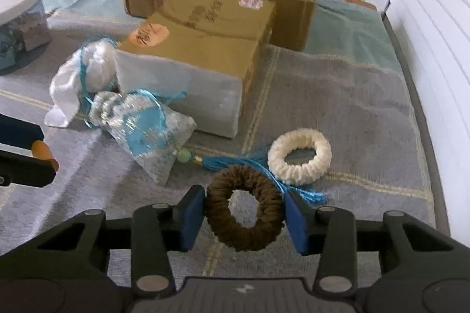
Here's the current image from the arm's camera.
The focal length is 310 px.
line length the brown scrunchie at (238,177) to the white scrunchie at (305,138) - 0.091 m
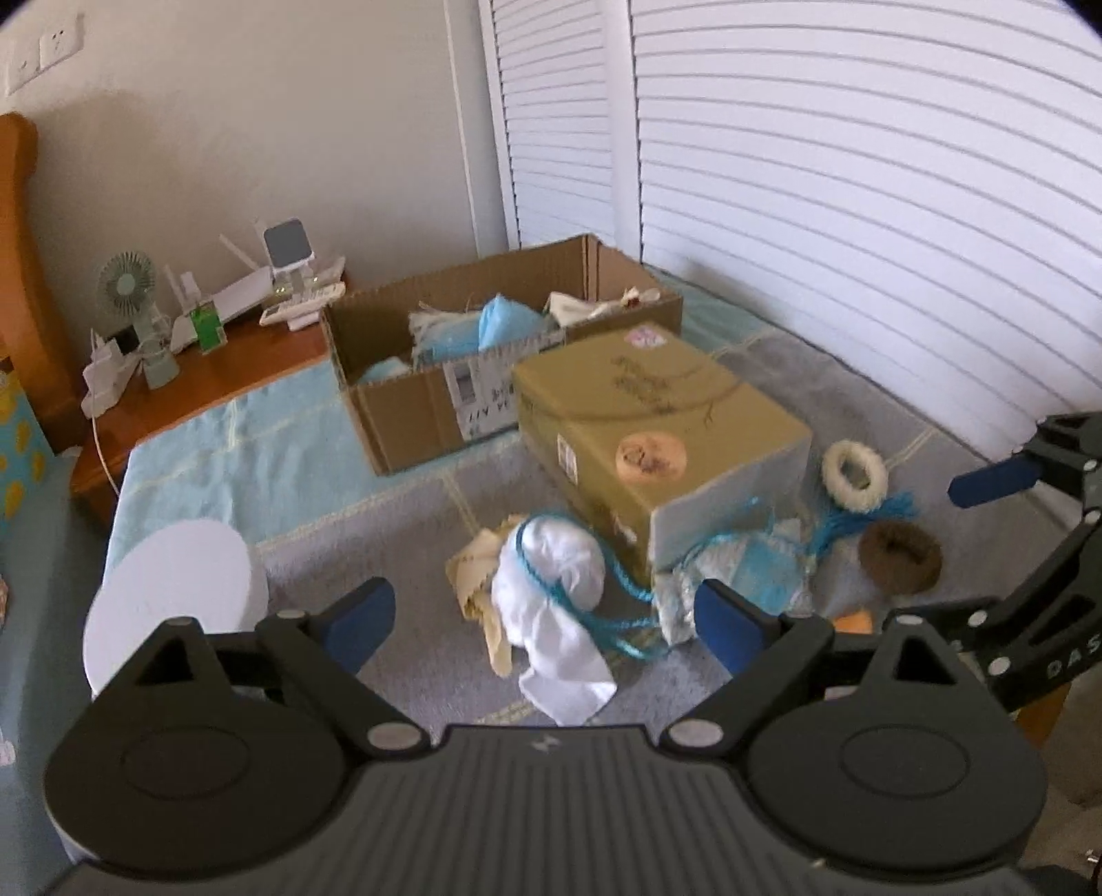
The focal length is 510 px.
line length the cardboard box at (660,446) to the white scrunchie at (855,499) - 0.123 m
